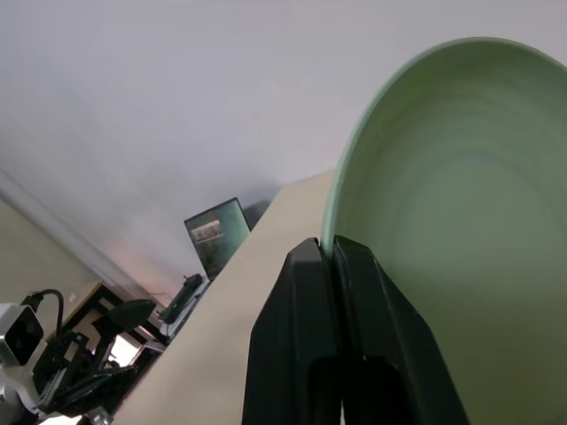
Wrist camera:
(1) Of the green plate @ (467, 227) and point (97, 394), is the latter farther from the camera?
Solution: yes
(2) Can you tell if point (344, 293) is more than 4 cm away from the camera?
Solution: yes
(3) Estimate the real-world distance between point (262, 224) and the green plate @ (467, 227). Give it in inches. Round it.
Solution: Best guess: 29 in.
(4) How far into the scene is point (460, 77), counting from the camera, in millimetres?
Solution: Maybe 137 mm.
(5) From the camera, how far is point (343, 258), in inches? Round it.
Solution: It's about 3 in away.
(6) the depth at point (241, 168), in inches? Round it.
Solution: Its depth is about 38 in.
